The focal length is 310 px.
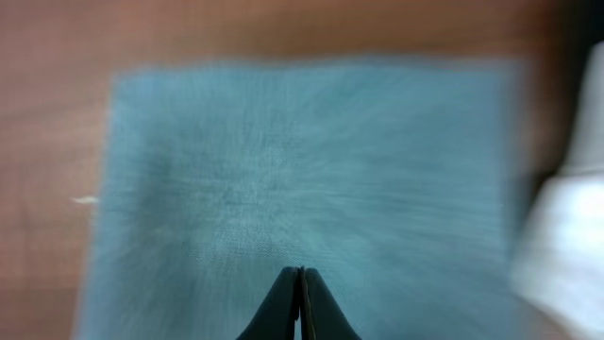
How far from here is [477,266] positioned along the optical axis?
0.194m

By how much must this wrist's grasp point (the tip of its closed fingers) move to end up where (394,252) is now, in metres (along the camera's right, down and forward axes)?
(0.065, 0.021, 0.111)

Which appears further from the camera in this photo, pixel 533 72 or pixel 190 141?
pixel 190 141

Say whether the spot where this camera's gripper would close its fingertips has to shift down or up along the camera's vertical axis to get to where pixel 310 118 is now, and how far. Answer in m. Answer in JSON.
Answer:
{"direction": "up", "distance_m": 0.072}

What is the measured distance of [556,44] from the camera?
19.2 cm

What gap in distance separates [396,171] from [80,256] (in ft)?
0.888

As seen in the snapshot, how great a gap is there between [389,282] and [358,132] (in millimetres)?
104

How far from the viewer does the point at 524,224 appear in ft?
0.622

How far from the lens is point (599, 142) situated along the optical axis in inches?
6.61

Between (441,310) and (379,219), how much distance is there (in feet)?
0.226

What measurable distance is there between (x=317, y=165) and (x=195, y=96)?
0.377 ft

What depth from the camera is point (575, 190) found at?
17.1 cm

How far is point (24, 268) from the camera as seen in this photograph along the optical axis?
274mm

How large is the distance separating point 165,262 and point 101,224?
7.0 centimetres

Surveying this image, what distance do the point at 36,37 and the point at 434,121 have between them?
36.4 cm

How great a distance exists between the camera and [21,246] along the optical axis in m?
0.277

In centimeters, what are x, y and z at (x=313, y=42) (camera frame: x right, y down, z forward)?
(1.1, -9.5, 22.8)

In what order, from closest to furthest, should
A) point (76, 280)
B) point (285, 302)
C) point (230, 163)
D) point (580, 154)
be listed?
point (285, 302), point (580, 154), point (230, 163), point (76, 280)

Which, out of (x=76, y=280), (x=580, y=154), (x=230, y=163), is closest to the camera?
(x=580, y=154)

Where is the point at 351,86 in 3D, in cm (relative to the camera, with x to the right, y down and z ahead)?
(3.8, -5.9, 22.0)

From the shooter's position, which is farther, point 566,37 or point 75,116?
point 75,116

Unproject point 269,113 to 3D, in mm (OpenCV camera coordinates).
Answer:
(-22, -42, 232)

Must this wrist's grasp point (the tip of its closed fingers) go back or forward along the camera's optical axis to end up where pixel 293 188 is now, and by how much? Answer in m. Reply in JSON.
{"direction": "forward", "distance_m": 0.129}

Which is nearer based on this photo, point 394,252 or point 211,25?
point 394,252

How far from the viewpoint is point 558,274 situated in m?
0.172

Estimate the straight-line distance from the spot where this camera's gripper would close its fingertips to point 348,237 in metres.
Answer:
0.124

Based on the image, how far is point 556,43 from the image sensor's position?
19.2 centimetres
